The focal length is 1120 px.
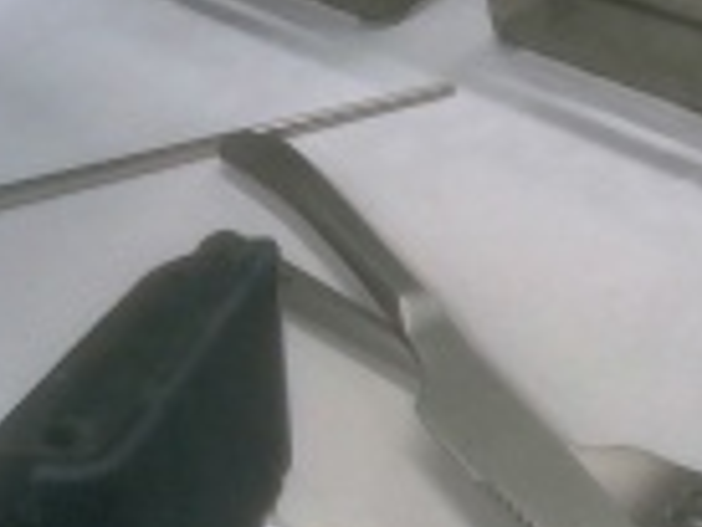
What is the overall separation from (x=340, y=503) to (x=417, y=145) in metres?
0.125

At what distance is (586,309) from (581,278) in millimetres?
10

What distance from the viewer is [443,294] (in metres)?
0.278

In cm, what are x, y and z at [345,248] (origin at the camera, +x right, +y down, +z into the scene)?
(0.0, -0.4, 29.4)

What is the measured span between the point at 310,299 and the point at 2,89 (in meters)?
0.181

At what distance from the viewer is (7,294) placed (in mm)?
322

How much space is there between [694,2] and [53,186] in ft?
0.653

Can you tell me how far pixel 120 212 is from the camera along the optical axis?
34.0 centimetres

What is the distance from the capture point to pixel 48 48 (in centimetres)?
42.8

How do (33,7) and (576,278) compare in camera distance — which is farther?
(33,7)

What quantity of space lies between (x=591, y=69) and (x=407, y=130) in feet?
0.191

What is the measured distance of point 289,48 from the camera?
388 millimetres

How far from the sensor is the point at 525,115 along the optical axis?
324 mm

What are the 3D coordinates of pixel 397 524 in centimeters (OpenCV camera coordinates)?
(1.0, 5.3, 23.0)

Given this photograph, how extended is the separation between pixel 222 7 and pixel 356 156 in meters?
0.119

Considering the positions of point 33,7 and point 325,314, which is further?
point 33,7

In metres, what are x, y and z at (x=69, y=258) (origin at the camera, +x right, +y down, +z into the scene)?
(-0.077, -0.002, 0.329)

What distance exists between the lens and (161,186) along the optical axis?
0.344 meters

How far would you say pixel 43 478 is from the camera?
68mm

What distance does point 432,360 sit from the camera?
0.252 meters

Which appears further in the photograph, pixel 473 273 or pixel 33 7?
pixel 33 7
